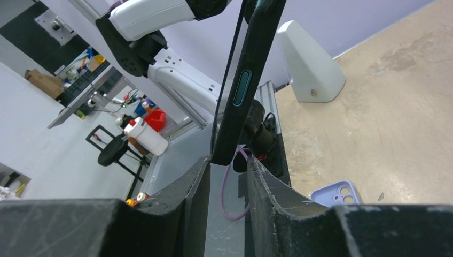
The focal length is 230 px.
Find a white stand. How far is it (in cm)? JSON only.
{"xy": [317, 73], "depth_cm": 52.6}
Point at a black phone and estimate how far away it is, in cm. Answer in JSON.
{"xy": [260, 13], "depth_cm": 9.1}
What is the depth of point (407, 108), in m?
0.420
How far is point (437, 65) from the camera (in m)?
0.438
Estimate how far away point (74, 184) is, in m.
2.363
